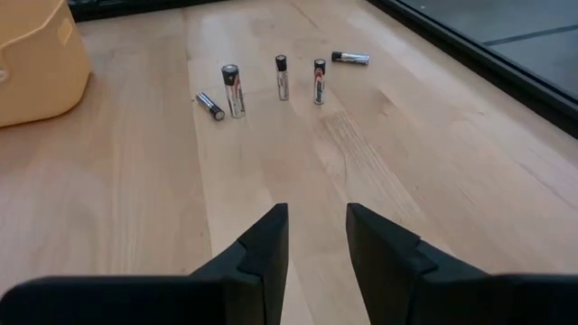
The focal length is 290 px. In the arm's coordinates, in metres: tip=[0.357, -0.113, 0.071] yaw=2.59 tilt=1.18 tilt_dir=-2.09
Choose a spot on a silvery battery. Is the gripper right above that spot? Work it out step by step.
Silvery battery: at (320, 62)
Spot straight below the gripper: (317, 294)
Offset right in the picture: about 0.013 m
Offset up in the picture: about 0.179 m
Picture right, in the arm's axes = (cos(yaw), sin(yaw)) = (cos(2.59), sin(2.59)) = (-0.852, 0.524)
Picture up, in the arm's axes = (-sin(yaw), cos(yaw)) = (-0.524, -0.852)
Move = offset right * picture right + offset up * picture up = 0.013 * (-0.852, 0.524) + 0.179 * (-0.524, -0.852) = (-0.105, -0.146) m
New position = tip + move = (0.357, -0.113) + (-0.105, -0.146) = (0.252, -0.259) m
Length of the move = sqrt((-0.105)^2 + (-0.146)^2) = 0.180 m
Lined up (within 0.02 m)? 0.180 >= 0.02, so no
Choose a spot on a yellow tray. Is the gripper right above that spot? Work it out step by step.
Yellow tray: at (45, 63)
Spot straight below the gripper: (317, 294)
Offset right in the picture: about -0.229 m
Offset up in the picture: about 0.177 m
Picture right, in the arm's axes = (cos(yaw), sin(yaw)) = (cos(2.59), sin(2.59)) = (-0.852, 0.524)
Picture up, in the arm's axes = (-sin(yaw), cos(yaw)) = (-0.524, -0.852)
Move = offset right * picture right + offset up * picture up = -0.229 * (-0.852, 0.524) + 0.177 * (-0.524, -0.852) = (0.102, -0.271) m
New position = tip + move = (0.357, -0.113) + (0.102, -0.271) = (0.459, -0.384) m
Length of the move = sqrt(0.102^2 + (-0.271)^2) = 0.290 m
Lined up (within 0.02 m)? 0.290 >= 0.02, so no
